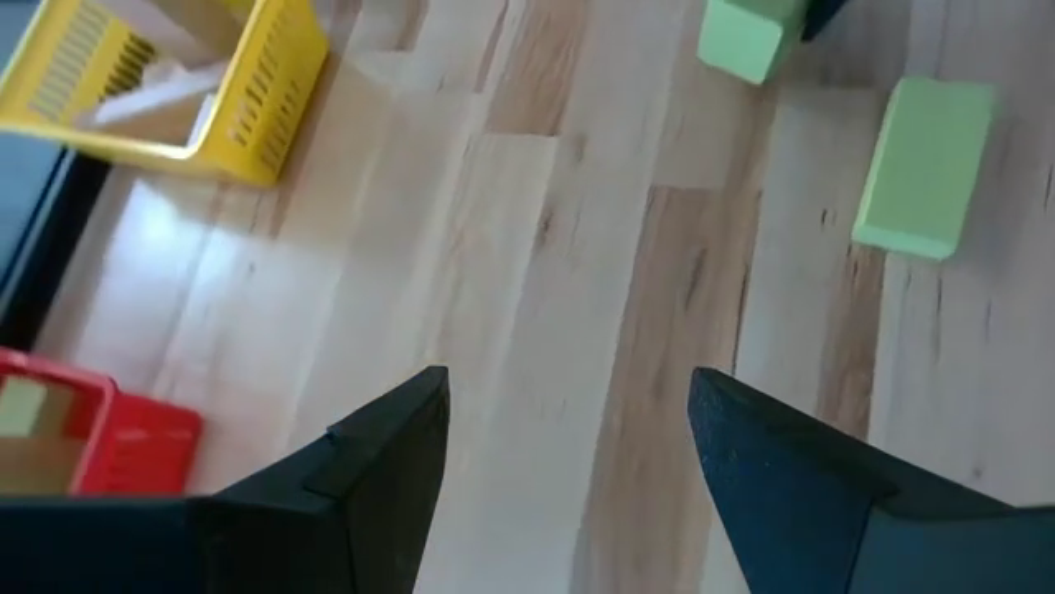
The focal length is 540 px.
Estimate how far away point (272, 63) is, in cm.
25.2
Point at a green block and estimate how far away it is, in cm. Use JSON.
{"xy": [940, 113], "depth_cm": 18.5}
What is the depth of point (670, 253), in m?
0.213
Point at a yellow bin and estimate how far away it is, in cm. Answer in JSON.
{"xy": [78, 60], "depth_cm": 29.5}
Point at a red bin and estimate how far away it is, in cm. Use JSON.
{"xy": [140, 434], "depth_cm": 21.7}
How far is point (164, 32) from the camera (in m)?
0.254
